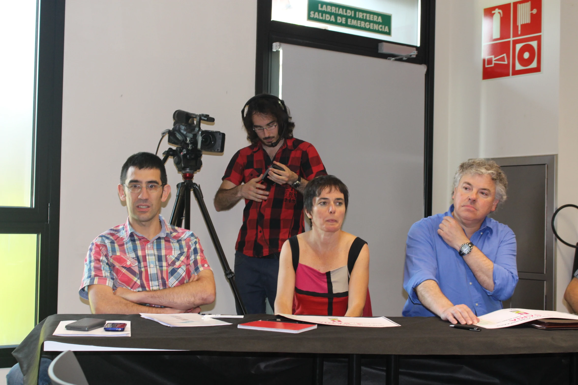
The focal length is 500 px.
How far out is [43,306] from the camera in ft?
8.71

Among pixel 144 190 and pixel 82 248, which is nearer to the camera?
pixel 144 190

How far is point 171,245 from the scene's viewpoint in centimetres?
207

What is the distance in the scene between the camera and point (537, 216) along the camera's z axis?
10.5ft

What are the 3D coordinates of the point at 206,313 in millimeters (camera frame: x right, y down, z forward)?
(-289, 424, 1735)

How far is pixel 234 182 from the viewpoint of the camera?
2822 millimetres

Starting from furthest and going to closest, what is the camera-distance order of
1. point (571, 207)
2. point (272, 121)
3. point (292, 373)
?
point (571, 207), point (272, 121), point (292, 373)

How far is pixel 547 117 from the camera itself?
125 inches

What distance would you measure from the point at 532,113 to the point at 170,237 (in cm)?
250

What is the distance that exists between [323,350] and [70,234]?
192 cm

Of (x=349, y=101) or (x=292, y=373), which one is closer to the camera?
(x=292, y=373)

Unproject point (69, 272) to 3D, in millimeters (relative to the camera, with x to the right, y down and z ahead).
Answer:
(-1190, 436, 2695)

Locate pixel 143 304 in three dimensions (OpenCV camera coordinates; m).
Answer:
(-0.55, 0.42, 1.88)

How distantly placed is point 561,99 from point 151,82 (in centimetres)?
253

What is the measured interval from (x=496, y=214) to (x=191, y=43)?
2277 mm

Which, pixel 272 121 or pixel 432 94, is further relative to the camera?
pixel 432 94

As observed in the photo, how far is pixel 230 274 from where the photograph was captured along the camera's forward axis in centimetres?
245

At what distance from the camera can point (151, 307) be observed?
185cm

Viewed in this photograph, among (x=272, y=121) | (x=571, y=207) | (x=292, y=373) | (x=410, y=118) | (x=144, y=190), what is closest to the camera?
(x=292, y=373)

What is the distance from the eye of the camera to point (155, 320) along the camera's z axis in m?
1.46

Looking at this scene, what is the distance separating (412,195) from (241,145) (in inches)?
54.2

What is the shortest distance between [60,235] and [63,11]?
3.97 ft

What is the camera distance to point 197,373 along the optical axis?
4.94ft
